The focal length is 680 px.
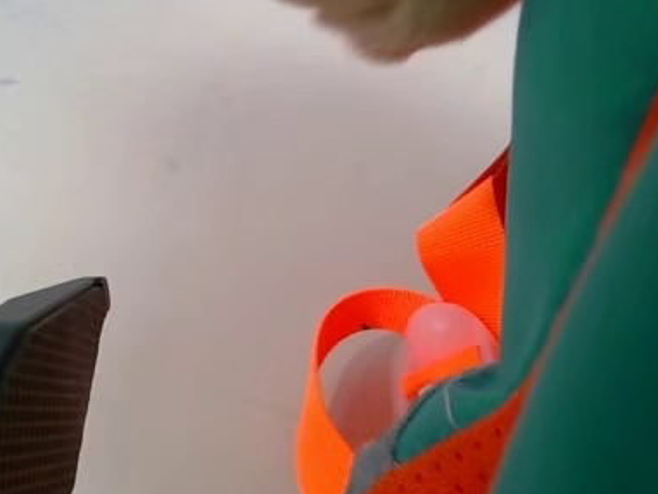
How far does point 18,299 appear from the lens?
0.281 feet

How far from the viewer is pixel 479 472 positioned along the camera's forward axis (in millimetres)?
75

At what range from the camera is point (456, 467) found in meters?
0.076

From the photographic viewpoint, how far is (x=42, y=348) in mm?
76

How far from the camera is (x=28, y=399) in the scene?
0.236 feet

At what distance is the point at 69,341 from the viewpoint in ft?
0.282

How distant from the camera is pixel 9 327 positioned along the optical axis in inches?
2.87

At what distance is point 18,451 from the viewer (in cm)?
7.0
